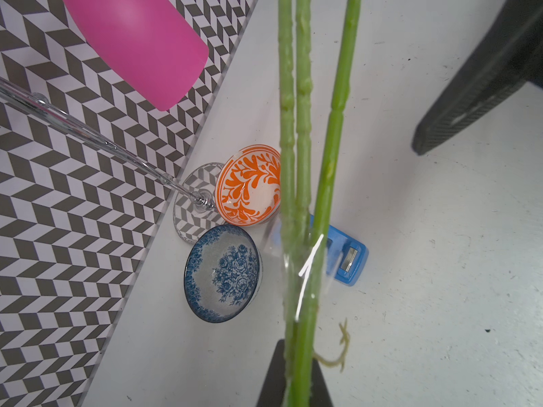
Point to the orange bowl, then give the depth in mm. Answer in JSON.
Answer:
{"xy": [250, 185], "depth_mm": 364}

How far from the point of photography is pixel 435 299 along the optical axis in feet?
0.763

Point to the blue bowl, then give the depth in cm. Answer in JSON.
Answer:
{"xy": [223, 273], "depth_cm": 33.7}

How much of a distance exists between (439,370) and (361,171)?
228mm

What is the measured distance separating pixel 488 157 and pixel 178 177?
0.517 meters

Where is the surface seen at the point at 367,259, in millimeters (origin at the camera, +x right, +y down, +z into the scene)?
(120, 66, 275)

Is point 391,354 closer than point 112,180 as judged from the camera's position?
Yes

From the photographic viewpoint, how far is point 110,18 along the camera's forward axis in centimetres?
19.3

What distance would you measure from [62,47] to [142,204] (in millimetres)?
236

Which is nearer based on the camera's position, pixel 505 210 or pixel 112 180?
pixel 505 210

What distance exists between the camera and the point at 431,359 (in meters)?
0.218

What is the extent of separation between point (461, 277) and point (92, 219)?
538mm

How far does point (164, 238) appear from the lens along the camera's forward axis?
44.4cm

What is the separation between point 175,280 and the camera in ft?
1.307

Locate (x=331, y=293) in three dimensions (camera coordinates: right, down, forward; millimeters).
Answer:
(77, 108, 280)

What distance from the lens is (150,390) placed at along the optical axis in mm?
351

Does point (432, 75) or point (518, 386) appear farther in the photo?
point (432, 75)

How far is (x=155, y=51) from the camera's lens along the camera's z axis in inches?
8.35

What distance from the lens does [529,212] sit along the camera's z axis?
0.222 meters
